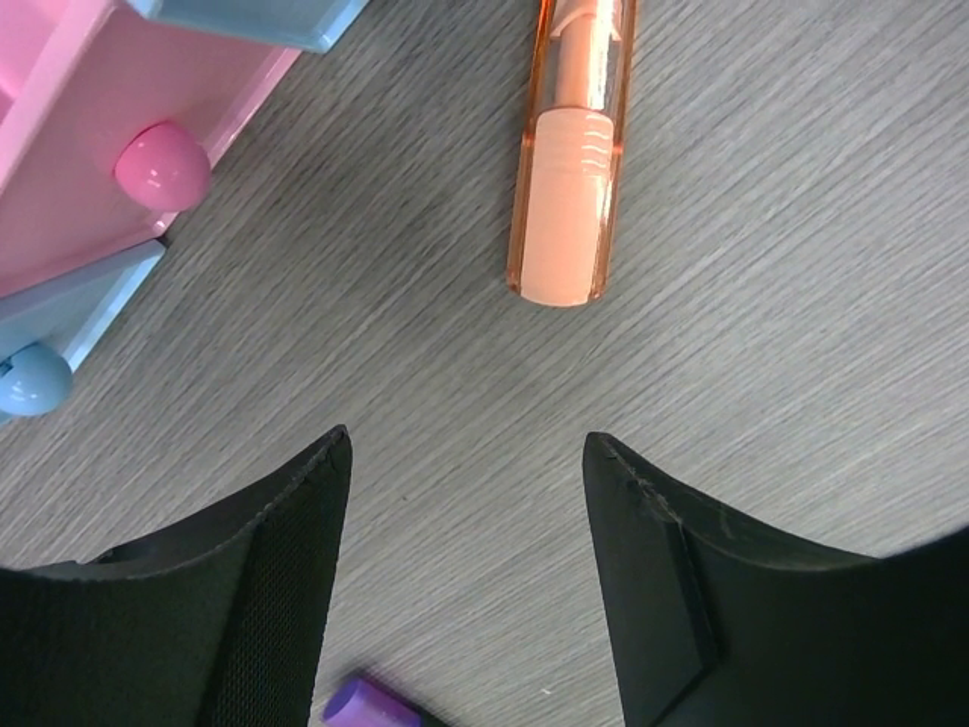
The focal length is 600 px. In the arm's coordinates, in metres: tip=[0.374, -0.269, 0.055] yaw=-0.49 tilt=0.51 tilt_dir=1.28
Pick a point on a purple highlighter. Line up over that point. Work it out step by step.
Purple highlighter: pixel (358, 705)
Spot straight below the gripper: (487, 379)
Gap right in the image ≈ -0.050 m
Gap up in the image ≈ -0.139 m
Image right, in the arm's axes = (cos(yaw), sin(yaw)) = (cos(-0.49), sin(-0.49)) = (0.882, -0.471)
Image up, in the arm's axes = (-sin(yaw), cos(yaw)) = (0.471, 0.882)
Move = gap right · image right + gap up · image up = -0.050 · (0.882, -0.471) + (-0.139) · (0.471, 0.882) = (-0.110, -0.099) m
New position = tip + move = (0.374, -0.269) + (-0.110, -0.099) = (0.264, -0.368) m
Distance to move = √((-0.110)² + (-0.099)²) = 0.148 m
Already lined up (within 0.02 m)? 0.148 ≥ 0.02, so no
